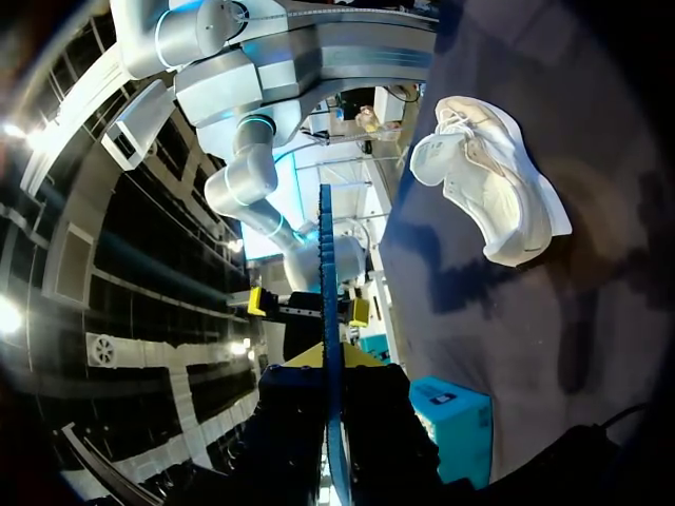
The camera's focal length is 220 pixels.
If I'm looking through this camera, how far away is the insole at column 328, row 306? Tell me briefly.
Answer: Close to 0.095 m.
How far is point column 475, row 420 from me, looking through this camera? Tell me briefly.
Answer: Looks like 0.292 m.
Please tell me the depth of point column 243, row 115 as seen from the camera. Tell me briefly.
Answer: The depth is 0.535 m.
